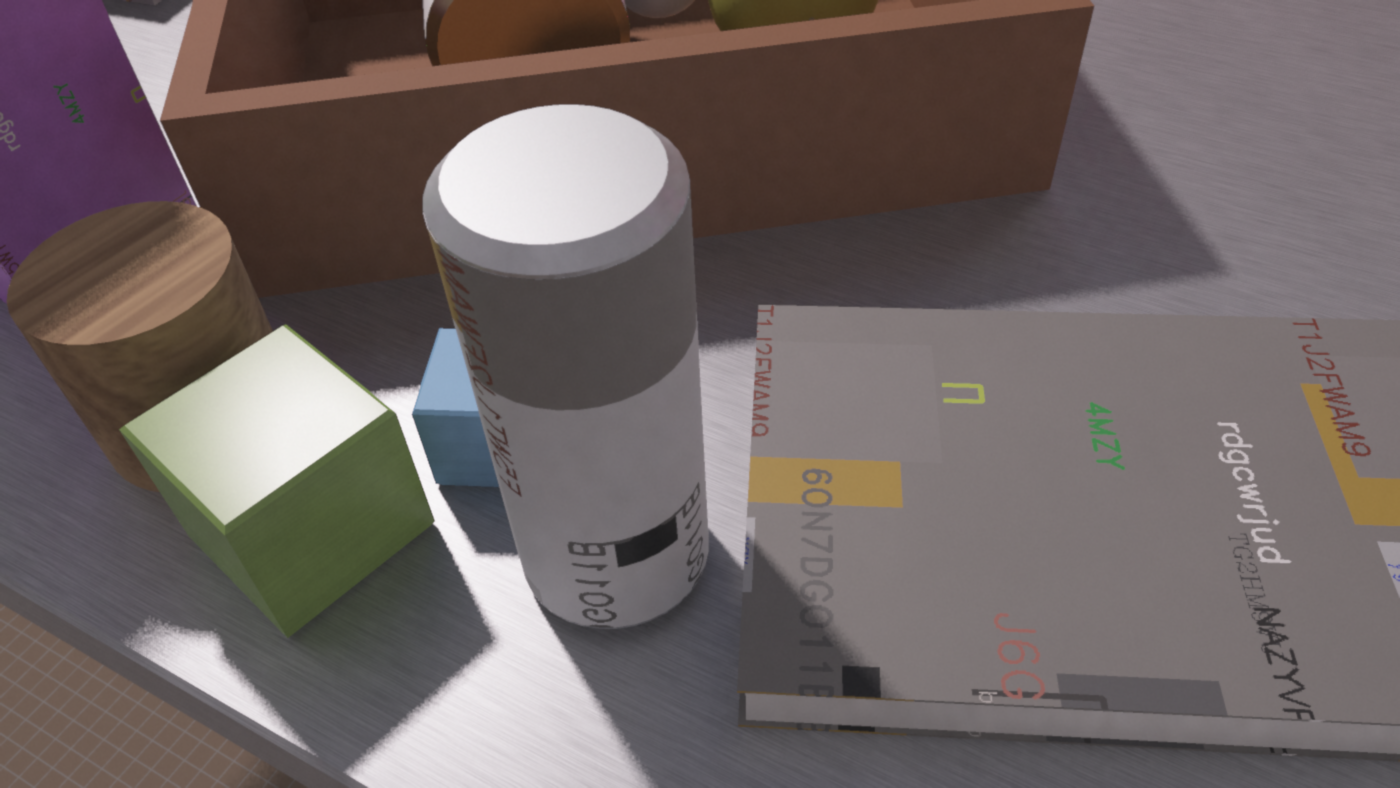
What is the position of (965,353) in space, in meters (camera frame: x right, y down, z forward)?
(0.081, -0.012, 0.340)

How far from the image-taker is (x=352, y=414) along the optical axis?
0.289m

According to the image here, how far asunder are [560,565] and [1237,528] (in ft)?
0.582

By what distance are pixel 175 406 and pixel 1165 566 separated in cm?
26.1

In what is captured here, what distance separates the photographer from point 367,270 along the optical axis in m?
0.397

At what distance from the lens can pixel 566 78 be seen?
35.4 cm

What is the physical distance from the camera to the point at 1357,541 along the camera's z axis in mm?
290

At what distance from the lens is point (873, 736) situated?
27.9 centimetres

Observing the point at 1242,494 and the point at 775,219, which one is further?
the point at 775,219

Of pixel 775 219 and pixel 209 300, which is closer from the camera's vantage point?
pixel 209 300

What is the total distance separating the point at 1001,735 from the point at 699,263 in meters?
0.196

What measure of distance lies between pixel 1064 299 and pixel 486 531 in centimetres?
20.9

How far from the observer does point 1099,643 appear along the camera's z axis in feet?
0.895

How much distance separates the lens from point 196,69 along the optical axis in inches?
14.21

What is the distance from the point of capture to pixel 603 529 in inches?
10.39

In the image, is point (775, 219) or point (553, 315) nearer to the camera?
point (553, 315)

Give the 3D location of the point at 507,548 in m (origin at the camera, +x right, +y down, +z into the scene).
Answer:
(-0.055, 0.045, 0.321)
